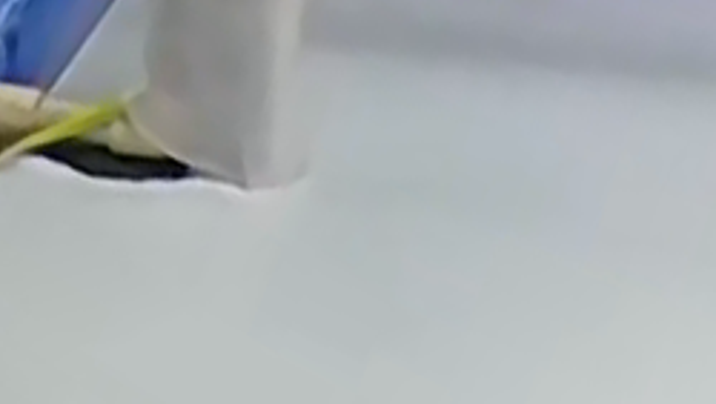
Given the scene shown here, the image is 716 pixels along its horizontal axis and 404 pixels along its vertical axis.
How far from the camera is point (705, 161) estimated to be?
1.004m

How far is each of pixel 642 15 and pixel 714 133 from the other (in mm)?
95

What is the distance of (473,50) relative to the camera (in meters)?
1.011

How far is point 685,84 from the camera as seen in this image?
101.2 cm

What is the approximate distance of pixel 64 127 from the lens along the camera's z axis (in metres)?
0.895

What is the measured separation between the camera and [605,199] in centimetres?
99.1

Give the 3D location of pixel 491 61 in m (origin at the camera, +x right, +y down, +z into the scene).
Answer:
(0.072, -0.077, 1.006)

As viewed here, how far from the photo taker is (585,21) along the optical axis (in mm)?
1048

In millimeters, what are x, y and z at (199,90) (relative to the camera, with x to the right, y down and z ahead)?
(-75, -52, 857)

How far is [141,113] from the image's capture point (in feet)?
2.891

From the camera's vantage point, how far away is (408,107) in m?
0.984

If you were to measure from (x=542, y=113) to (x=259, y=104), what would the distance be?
0.641 feet

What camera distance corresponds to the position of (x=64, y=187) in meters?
0.867

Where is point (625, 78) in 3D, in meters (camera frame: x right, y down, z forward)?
(0.146, -0.067, 1.012)
